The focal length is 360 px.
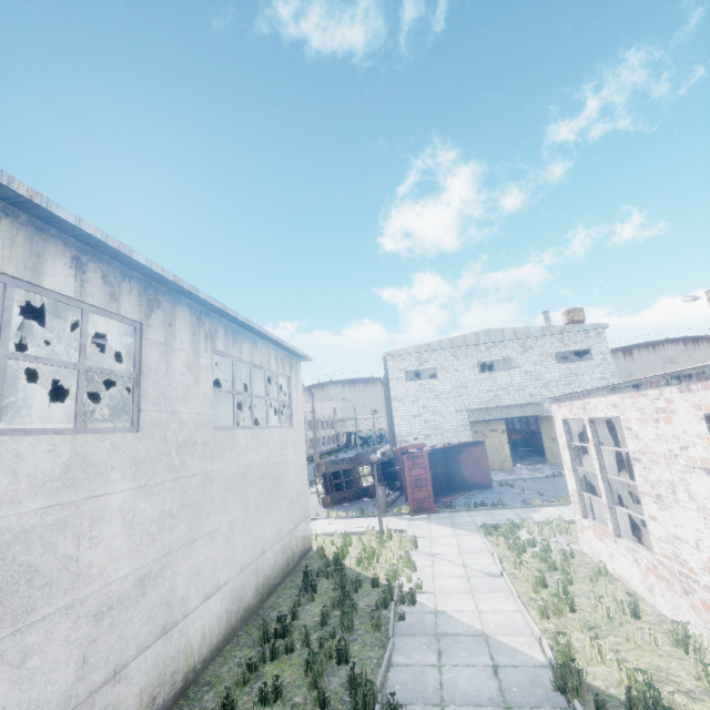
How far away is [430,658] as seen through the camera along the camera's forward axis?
23.2 ft

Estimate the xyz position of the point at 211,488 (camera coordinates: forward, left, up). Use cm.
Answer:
(840, 340, -316)

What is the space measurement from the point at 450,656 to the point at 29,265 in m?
9.95

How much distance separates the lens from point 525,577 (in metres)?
9.87

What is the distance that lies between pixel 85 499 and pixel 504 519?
633 inches

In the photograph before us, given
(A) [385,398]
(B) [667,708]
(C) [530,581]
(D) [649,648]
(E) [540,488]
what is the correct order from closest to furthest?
(B) [667,708]
(D) [649,648]
(C) [530,581]
(E) [540,488]
(A) [385,398]

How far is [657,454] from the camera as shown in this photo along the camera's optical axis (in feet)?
23.9

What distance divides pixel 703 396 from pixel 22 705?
1047 centimetres

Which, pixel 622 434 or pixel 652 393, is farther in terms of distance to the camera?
pixel 622 434

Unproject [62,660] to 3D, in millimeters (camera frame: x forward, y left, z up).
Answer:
(4715, 3882, -4059)

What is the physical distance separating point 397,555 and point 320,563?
9.32 ft

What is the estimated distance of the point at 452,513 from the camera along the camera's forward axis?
18.1 metres

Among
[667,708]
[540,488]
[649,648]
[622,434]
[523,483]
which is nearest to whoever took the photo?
[667,708]

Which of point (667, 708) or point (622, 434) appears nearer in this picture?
point (667, 708)

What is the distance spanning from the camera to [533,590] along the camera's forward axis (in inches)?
362

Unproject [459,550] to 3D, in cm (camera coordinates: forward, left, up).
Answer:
(1276, -377, -704)

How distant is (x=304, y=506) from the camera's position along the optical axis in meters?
14.3

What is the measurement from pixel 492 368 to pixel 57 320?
47.1m

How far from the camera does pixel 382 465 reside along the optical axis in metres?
25.5

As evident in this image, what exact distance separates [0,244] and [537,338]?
33.4m

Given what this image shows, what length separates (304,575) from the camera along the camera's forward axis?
1134cm

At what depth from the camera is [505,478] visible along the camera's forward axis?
26.5m
